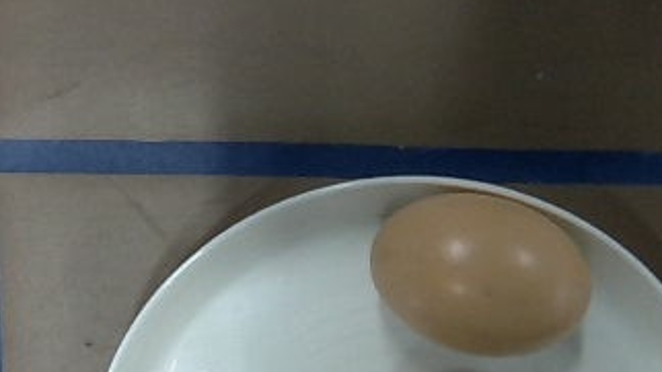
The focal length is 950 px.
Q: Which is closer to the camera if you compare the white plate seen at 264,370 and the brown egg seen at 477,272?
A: the brown egg
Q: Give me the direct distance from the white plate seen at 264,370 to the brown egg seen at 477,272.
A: approx. 3.0 inches
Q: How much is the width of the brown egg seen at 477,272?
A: approx. 2.2 inches
